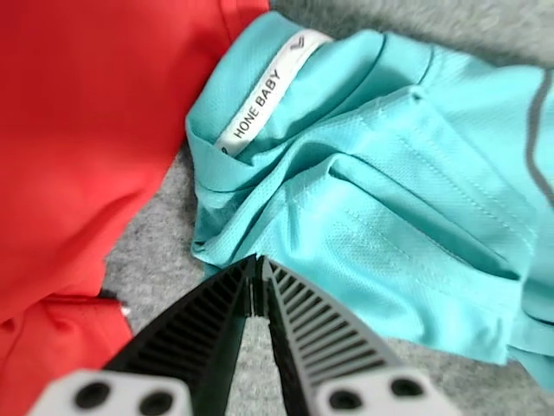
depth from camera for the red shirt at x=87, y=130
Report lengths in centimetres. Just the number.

14.3

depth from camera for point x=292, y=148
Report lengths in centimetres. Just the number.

15.2

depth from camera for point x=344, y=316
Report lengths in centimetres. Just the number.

9.8

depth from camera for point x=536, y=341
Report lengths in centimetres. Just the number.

18.6

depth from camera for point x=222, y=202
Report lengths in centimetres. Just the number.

15.8

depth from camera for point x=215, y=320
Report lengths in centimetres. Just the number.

10.0

